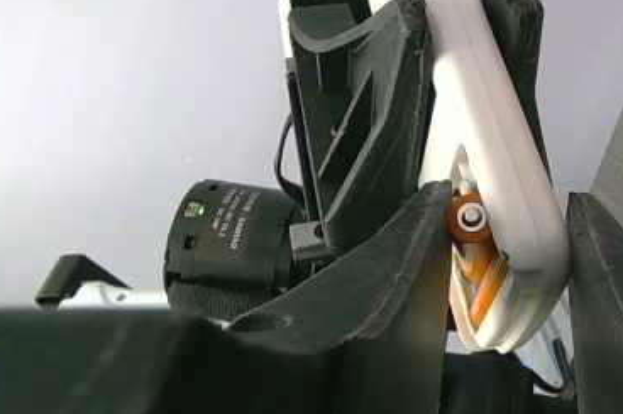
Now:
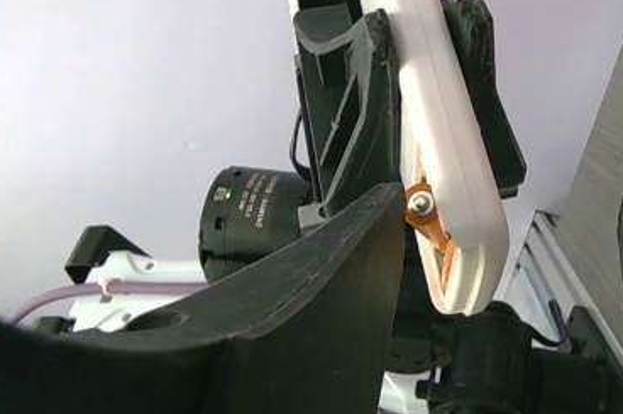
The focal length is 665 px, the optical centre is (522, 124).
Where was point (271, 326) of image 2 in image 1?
on the gripper
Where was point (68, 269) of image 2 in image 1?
[39, 301]
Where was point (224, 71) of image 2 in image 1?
[224, 85]
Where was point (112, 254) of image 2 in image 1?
[84, 285]
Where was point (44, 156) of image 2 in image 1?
[35, 166]
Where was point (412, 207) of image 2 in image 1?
moved
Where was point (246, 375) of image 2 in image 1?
on the gripper
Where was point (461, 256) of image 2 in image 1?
moved
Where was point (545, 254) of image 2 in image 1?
hidden
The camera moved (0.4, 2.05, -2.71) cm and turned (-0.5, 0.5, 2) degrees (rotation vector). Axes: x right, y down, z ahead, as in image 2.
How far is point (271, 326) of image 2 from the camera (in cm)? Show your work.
Match in image 1: it moves with the camera, so can't triangulate
Depth by eye ≈ 7.2 cm
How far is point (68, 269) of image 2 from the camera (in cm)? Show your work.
Match in image 1: (39, 301)
Lens distortion: too large to triangulate
Depth by eye ≈ 42.1 cm
